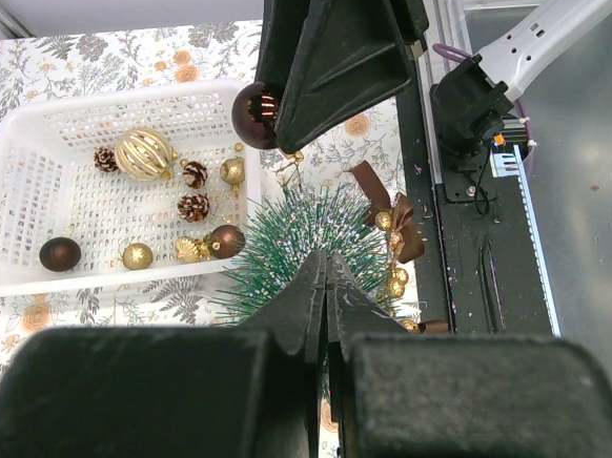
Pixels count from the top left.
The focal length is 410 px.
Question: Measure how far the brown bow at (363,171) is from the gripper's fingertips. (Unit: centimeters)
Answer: 26.1cm

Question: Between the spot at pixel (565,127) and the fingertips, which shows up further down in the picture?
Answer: the fingertips

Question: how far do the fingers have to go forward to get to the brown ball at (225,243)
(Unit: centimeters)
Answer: 22.7cm

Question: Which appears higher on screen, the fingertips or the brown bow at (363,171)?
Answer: the brown bow at (363,171)

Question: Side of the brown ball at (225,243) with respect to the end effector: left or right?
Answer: left

